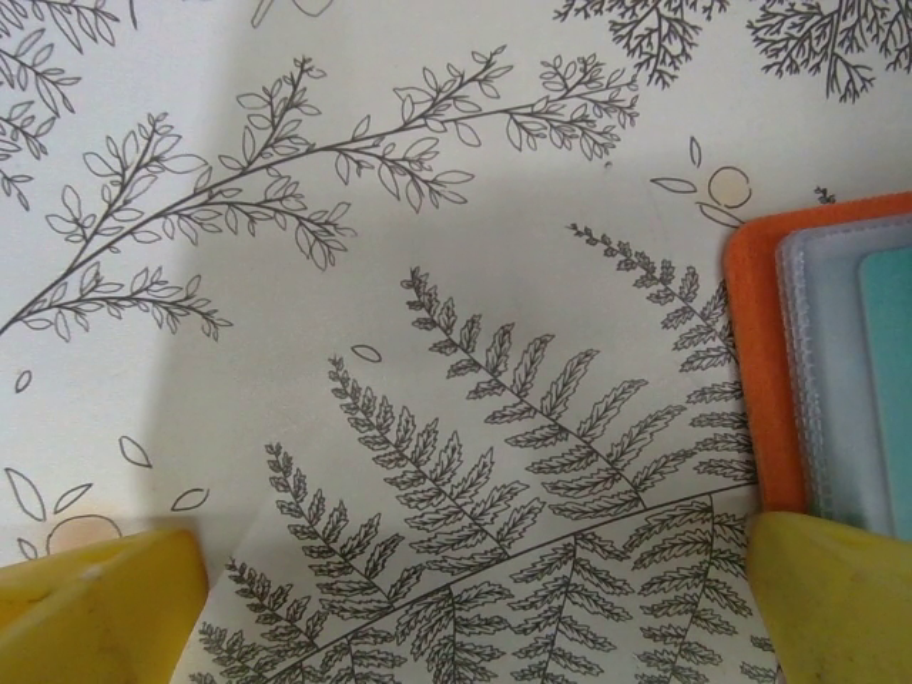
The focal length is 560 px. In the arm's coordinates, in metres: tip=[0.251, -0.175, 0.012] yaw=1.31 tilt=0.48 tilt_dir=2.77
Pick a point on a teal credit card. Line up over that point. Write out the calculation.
Teal credit card: at (885, 271)
Where the gripper would land: (471, 544)
Error right in the image ≈ 0.064 m
Error up in the image ≈ 0.044 m
Image right, in the arm's axes = (cos(yaw), sin(yaw)) = (cos(1.31), sin(1.31)) = (0.258, 0.966)
Image up, in the arm's axes = (-sin(yaw), cos(yaw)) = (-0.966, 0.258)
Move = error right × image right + error up × image up = 0.064 × (0.258, 0.966) + 0.044 × (-0.966, 0.258) = (-0.026, 0.073) m
Target = tip + move = (0.251, -0.175) + (-0.026, 0.073) = (0.225, -0.102) m
Length of the move = √((-0.026)² + 0.073²) = 0.077 m
Lined up before the move (within 0.02 m)? 0.077 ≥ 0.02, so no
